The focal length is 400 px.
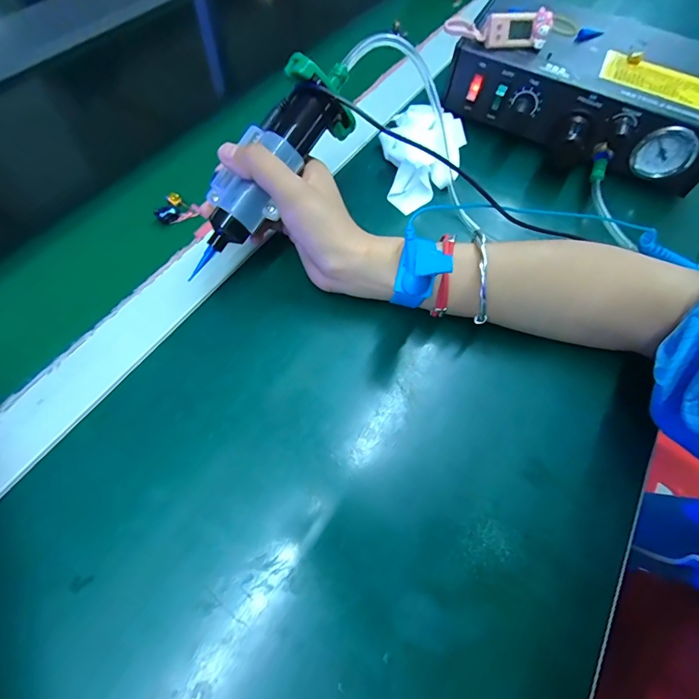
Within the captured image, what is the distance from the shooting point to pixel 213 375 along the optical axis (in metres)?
0.248

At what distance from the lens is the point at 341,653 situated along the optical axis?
18.7 cm

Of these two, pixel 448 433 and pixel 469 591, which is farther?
pixel 448 433

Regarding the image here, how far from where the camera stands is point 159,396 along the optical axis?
23.7cm

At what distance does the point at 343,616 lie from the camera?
194mm

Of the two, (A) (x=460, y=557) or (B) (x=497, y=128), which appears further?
(B) (x=497, y=128)

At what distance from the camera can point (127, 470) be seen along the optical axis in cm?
21.7

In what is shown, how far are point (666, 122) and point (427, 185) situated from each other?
19.4cm

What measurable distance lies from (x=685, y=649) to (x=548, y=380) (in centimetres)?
14.7

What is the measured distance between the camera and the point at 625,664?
23.0 centimetres

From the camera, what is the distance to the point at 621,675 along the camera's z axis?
0.747 feet

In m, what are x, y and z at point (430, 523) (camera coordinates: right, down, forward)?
(0.045, 0.096, 0.218)

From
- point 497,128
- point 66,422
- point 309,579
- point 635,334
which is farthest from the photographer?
point 497,128

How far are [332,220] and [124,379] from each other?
0.157 metres

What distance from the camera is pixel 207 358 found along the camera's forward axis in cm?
25.3

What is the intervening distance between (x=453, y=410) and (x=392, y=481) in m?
0.059

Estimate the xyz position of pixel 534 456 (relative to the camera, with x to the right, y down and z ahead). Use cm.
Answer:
(11.3, 6.5, 24.1)

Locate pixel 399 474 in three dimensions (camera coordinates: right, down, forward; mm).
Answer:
(29, 72, 230)

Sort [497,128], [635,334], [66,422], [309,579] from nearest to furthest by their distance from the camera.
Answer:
[309,579]
[66,422]
[635,334]
[497,128]

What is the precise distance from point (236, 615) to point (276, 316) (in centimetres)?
17.2

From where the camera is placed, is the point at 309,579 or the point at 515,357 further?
the point at 515,357

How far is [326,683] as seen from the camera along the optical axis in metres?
0.182

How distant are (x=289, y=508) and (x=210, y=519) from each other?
41mm
